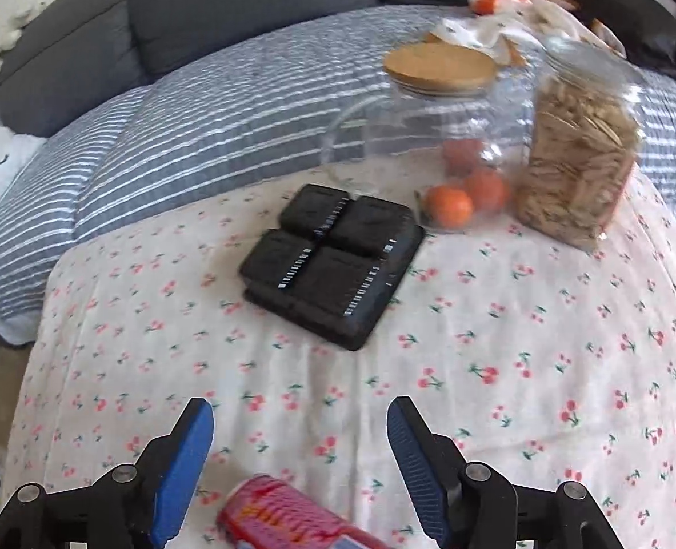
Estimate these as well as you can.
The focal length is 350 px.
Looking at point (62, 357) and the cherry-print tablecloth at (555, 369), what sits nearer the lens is the cherry-print tablecloth at (555, 369).
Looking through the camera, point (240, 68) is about 52.1 cm away.
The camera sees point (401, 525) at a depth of 16.2 cm.
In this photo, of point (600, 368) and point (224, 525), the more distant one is point (600, 368).
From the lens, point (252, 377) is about 24.2 cm away.
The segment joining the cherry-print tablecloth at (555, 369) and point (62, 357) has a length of 46.1 cm.
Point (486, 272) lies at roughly 25.4 cm from the camera.
